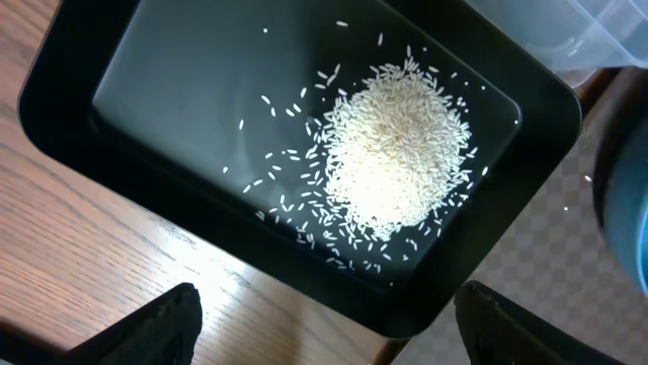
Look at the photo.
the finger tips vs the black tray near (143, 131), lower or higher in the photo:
lower
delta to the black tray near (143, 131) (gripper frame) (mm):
left 118 / up 9 / forward 133
